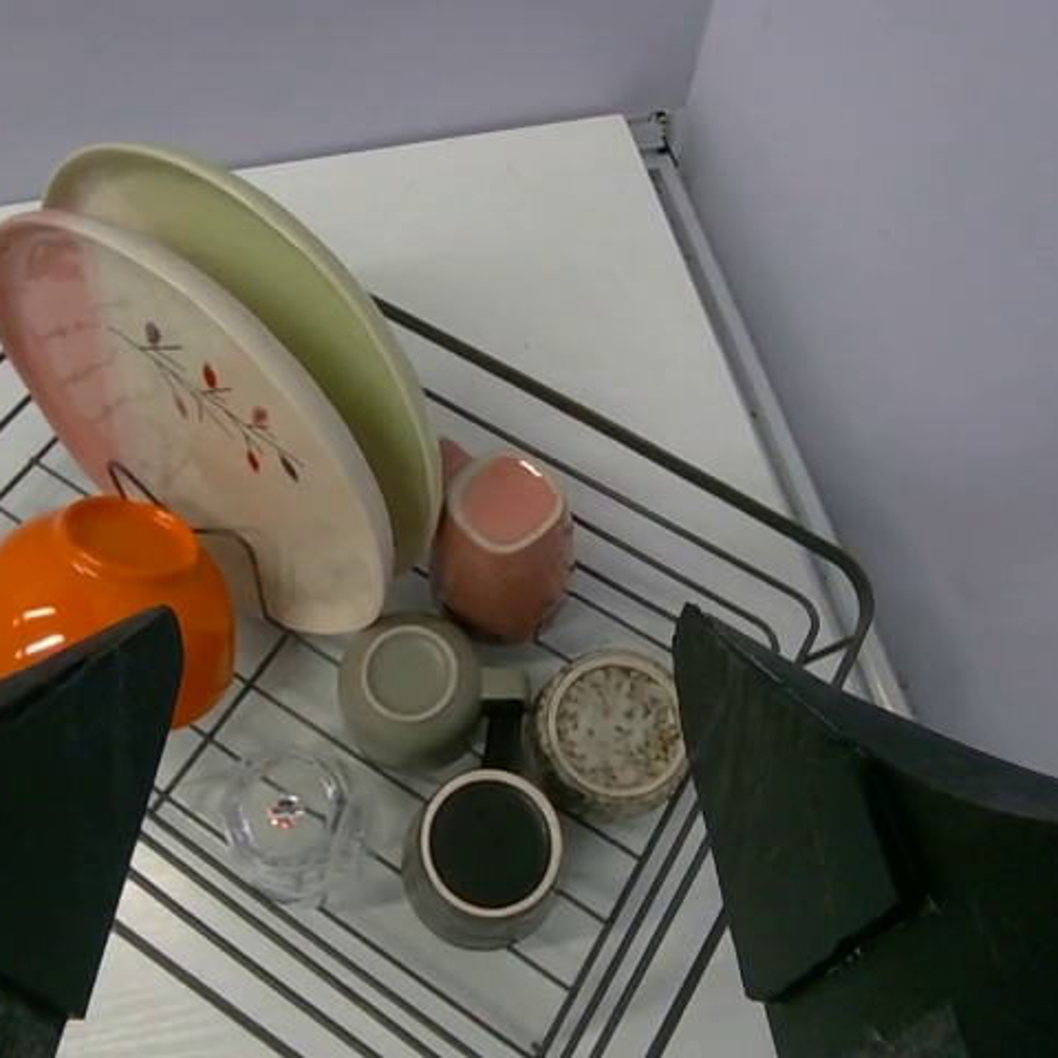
Prompt: If the image centre were the origin and the x-axis pointed right, would the orange bowl at (100, 560)'s x value be negative or positive?
A. positive
B. negative
Response: B

Prompt: If this photo were rotated a quarter turn anticlockwise, which part would the pink-cream plate at (164, 386) end up in, top or bottom?
A. bottom
B. top
Response: A

